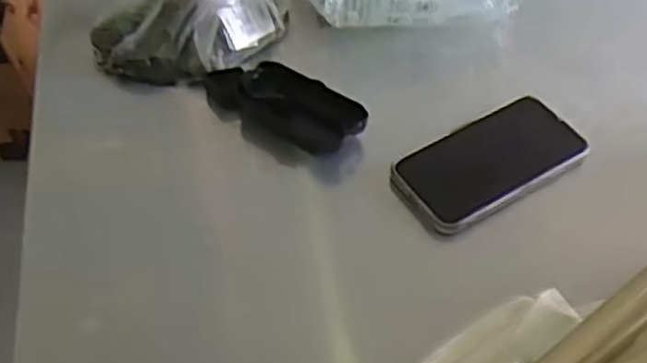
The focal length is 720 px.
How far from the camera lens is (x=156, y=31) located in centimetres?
62.1

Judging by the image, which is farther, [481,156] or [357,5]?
[357,5]

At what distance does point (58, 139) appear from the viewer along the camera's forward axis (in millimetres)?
577

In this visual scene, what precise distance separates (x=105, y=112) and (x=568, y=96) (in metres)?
0.406

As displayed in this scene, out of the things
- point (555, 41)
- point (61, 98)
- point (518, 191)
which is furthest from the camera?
point (555, 41)

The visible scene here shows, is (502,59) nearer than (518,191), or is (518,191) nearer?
(518,191)

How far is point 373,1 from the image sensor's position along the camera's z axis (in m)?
0.630

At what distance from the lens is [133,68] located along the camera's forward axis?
61.9 centimetres

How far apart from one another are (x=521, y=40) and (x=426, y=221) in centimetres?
24.6

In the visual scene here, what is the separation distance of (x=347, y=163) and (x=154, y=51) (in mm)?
193

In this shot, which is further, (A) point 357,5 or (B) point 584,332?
(A) point 357,5

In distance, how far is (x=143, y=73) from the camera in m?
0.619

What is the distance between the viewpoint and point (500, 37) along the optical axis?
0.688 meters

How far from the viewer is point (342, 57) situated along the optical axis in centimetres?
67.7

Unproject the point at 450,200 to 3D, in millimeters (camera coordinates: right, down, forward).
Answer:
(96, 15, 539)

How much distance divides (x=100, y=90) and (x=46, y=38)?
0.274 feet

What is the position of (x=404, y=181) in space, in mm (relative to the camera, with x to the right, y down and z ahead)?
(62, 0, 548)

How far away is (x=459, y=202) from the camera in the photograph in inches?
21.20

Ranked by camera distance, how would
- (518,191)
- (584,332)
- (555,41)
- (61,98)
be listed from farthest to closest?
(555,41) → (61,98) → (518,191) → (584,332)

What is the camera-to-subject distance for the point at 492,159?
1.857ft

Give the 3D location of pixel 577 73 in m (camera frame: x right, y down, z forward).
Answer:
(0.231, -0.099, 0.653)

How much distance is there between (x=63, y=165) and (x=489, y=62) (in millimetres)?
392

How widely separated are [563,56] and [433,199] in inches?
9.06
